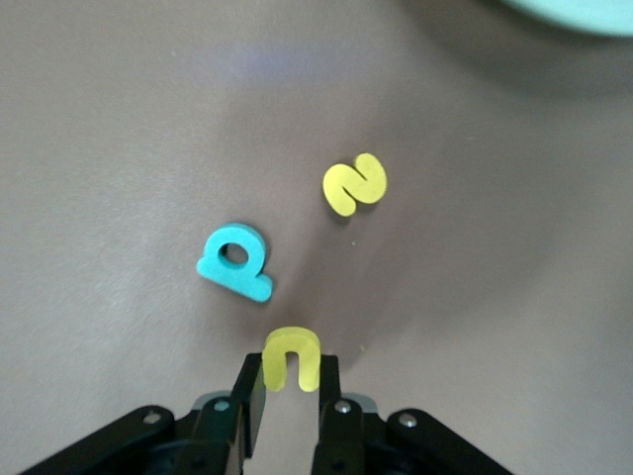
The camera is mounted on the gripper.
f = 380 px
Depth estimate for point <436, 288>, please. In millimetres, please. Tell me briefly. Relative to the camera, point <436, 288> sits at a depth of 168 mm.
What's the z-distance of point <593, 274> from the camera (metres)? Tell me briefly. In this image, the depth of point <593, 274> is roughly 0.172 m.
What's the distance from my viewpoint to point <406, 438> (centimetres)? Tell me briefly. Point <406, 438> lies at roughly 10.2 cm from the camera.
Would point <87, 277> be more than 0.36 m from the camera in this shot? No
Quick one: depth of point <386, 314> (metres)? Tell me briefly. The camera sees point <386, 314> at a depth of 0.169 m.
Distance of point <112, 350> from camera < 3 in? No
